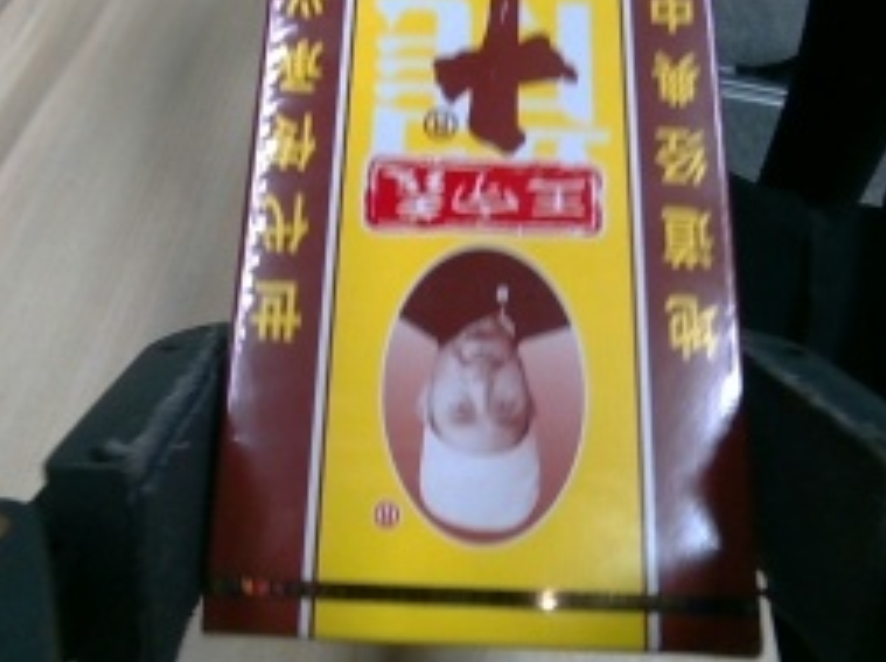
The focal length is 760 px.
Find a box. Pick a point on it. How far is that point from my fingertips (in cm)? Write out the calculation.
Where the fingertips would meet: at (467, 380), depth ~ 11.4 cm
Box: at (481, 478), depth ~ 7.6 cm
Ahead = object depth - fingertip depth = 7.6 - 11.4 = -3.8 cm
Right of the fingertips ~ -0.2 cm
Down from the fingertips ~ 0.7 cm
Distance = sqrt(ahead**2 + right**2 + down**2) = sqrt((-3.8)**2 + (-0.2)**2 + 0.7**2) = 3.9 cm
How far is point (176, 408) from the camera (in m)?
0.072
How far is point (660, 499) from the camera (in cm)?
7.5
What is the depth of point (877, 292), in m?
0.289
